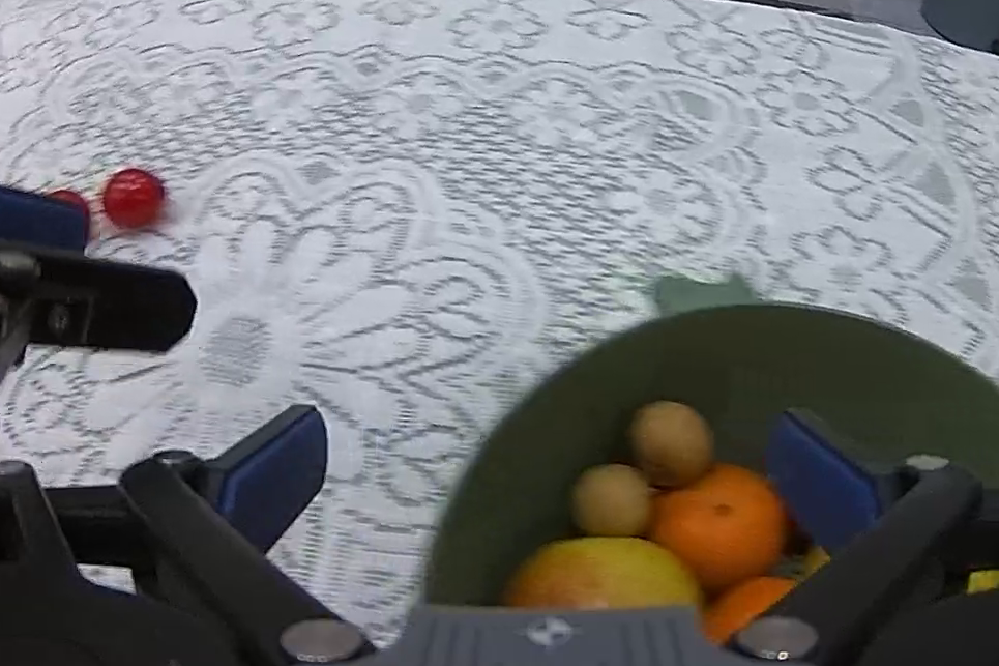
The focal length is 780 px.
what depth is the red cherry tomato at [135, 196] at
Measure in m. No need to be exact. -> 0.34
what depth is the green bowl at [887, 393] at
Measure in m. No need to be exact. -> 0.23
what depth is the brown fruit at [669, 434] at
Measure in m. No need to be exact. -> 0.23
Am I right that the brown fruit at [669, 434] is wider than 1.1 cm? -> Yes.
